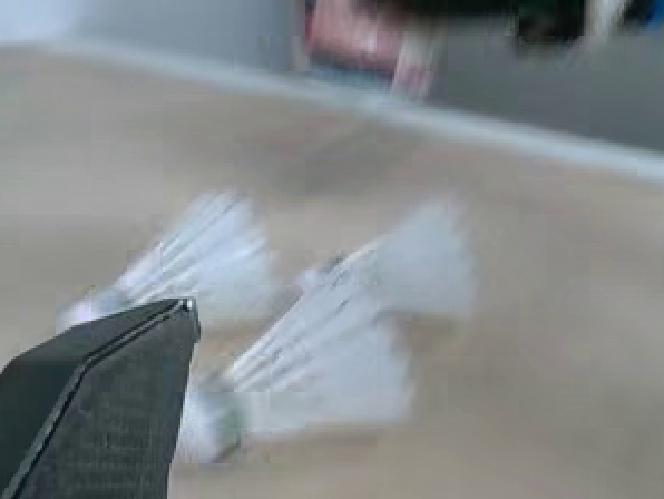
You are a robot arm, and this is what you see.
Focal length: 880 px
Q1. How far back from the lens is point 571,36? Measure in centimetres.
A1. 42.2 cm

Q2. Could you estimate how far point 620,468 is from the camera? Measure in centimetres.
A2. 29.5 cm

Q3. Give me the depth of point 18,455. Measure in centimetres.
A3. 6.9 cm

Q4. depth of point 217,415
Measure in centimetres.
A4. 29.0 cm

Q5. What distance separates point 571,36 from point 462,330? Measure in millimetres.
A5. 161 mm

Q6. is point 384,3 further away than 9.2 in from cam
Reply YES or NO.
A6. YES

